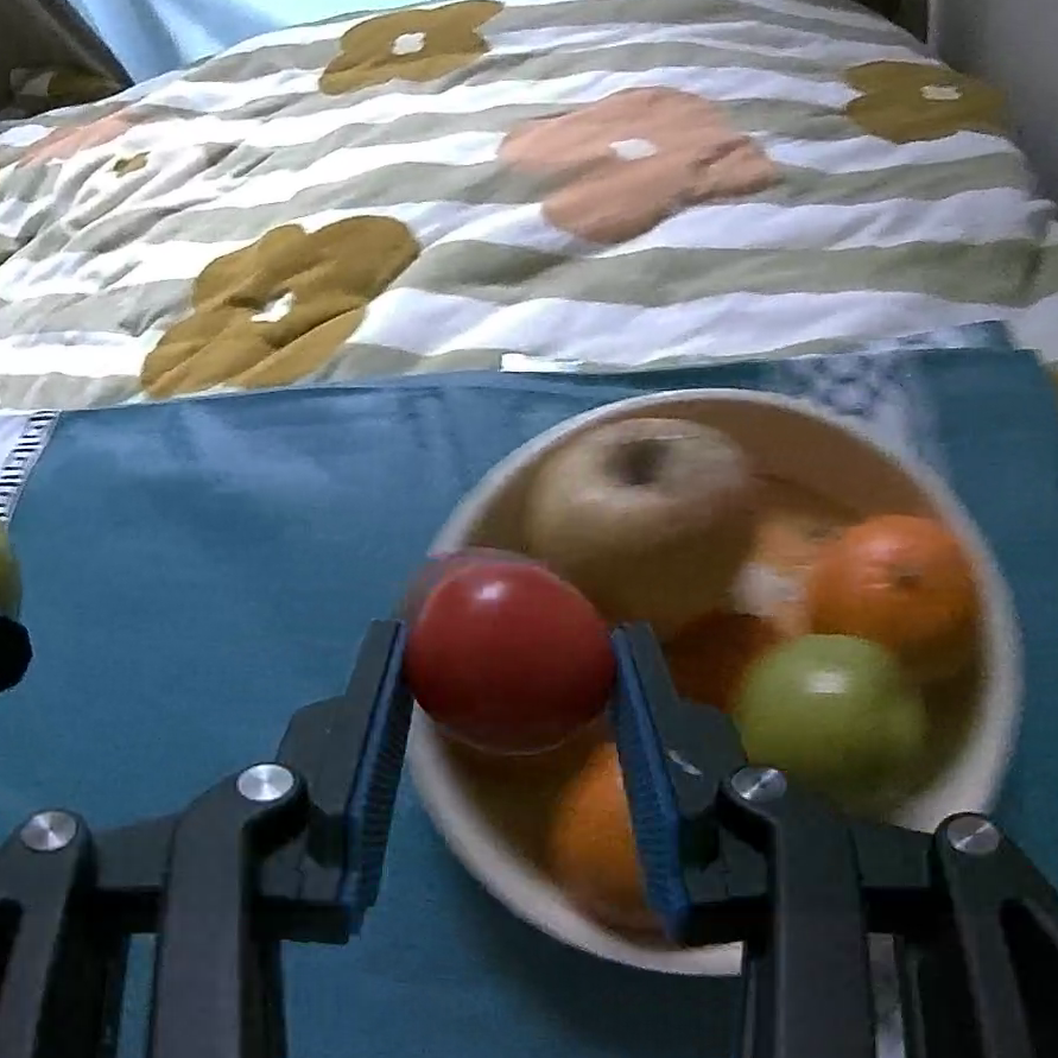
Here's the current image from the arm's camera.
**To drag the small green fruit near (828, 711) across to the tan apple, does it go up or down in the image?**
Up.

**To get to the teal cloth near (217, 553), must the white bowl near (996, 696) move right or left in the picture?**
Left.

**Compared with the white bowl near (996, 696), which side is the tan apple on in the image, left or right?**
Left.

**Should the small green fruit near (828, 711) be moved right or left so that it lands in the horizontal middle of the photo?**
Left.

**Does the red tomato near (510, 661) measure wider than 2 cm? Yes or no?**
Yes.

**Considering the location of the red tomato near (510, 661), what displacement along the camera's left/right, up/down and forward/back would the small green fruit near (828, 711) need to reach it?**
7.9 cm to the left, 3.3 cm up, 5.7 cm back.

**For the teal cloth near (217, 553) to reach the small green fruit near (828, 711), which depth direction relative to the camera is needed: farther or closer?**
Closer.

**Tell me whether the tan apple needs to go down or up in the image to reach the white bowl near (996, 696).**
Down.

